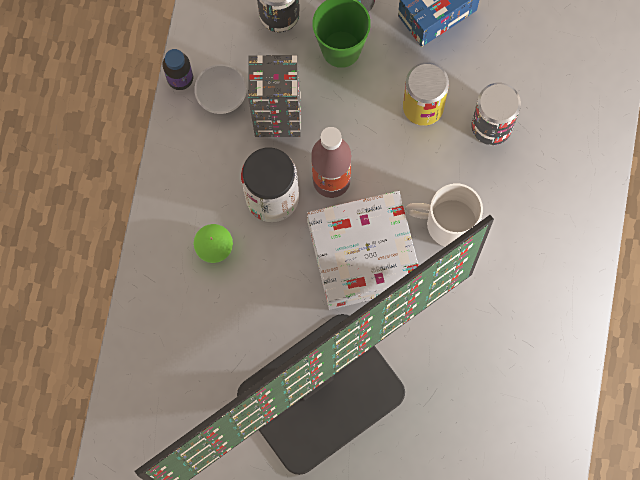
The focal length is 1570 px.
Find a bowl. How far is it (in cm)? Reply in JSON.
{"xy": [220, 89], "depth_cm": 252.6}
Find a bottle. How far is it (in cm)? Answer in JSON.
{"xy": [177, 69], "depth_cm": 245.5}
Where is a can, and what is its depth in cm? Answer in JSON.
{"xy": [495, 113], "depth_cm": 238.8}
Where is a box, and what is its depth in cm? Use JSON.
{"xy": [361, 247], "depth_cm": 239.7}
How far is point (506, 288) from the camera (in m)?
2.450
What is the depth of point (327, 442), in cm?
238.8
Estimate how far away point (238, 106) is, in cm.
249.8
